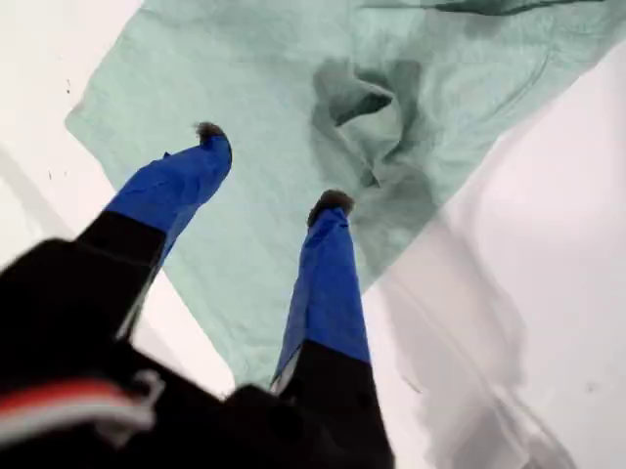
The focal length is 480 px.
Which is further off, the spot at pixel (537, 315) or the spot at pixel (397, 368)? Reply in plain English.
My answer is the spot at pixel (397, 368).
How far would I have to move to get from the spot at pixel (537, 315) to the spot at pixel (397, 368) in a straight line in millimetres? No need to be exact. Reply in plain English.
Looks like 94 millimeters.
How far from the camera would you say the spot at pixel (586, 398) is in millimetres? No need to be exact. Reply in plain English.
Close to 268 millimeters.
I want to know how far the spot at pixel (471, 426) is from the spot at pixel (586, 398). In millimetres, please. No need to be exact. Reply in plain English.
I get 69 millimeters.
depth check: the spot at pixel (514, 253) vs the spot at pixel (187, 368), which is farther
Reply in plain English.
My answer is the spot at pixel (187, 368).
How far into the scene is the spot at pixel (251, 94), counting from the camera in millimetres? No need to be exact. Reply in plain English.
It's 298 millimeters away.
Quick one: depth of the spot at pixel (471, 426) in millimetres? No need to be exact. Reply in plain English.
Approximately 302 millimeters.
